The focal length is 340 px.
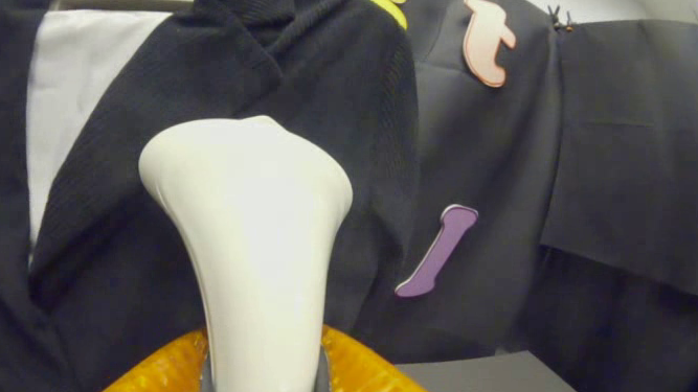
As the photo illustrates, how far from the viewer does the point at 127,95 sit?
0.130 metres

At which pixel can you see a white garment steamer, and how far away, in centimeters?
(256,270), 10.5 centimeters

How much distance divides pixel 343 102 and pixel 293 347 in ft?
0.502

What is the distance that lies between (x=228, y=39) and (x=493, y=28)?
810mm

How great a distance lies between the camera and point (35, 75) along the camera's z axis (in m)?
0.125

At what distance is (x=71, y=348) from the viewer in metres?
0.134

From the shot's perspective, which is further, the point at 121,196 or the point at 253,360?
the point at 121,196

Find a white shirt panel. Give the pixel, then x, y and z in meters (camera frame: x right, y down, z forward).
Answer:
(76, 93), at (-0.146, -0.068, 0.137)

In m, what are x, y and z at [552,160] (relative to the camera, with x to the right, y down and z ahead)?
(0.569, -0.109, 0.823)

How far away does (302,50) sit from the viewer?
0.597 ft

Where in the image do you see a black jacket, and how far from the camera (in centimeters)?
(261,61), 16.2 centimeters

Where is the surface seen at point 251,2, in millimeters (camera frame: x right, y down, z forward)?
(-48, -126, 159)

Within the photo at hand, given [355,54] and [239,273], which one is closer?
[239,273]

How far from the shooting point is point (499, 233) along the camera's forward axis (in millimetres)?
847

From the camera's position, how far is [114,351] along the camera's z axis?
5.65 inches

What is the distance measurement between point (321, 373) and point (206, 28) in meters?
0.186

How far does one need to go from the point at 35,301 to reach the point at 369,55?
0.273 m

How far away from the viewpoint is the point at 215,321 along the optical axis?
0.100 m

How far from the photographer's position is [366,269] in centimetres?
20.6

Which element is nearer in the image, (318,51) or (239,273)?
(239,273)
